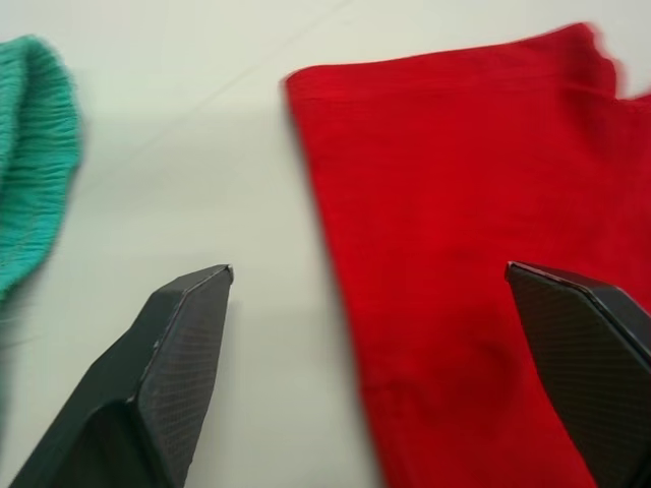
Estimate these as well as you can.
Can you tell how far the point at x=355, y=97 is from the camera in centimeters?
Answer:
Maybe 14.4 centimeters.
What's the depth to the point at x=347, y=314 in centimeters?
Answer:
It's roughly 11.0 centimeters from the lens.
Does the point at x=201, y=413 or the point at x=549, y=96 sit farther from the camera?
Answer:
That's the point at x=549, y=96.
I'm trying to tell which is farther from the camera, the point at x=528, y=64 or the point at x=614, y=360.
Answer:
The point at x=528, y=64 is more distant.
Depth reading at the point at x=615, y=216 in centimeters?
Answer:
Maybe 12.5 centimeters.
